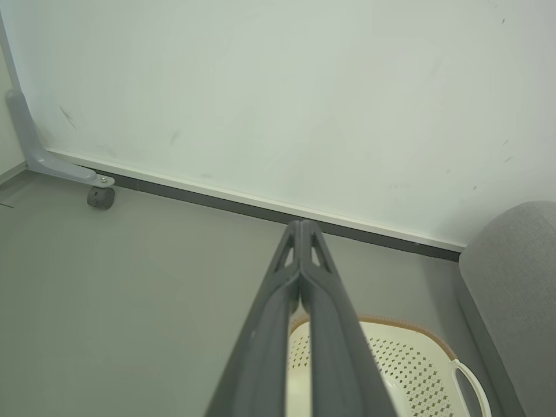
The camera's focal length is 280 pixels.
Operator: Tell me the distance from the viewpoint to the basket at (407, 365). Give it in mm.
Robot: approx. 468 millimeters
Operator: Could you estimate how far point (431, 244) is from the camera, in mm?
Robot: approx. 773 millimeters
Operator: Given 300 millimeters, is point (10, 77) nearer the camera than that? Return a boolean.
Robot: false
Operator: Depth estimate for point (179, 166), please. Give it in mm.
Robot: approx. 743 millimeters
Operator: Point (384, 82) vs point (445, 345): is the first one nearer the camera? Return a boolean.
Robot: false
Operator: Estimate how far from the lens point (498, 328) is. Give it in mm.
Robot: approx. 487 millimeters
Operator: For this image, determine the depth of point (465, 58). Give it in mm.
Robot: approx. 525 millimeters
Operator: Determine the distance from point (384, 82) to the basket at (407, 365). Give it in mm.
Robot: approx. 552 millimeters
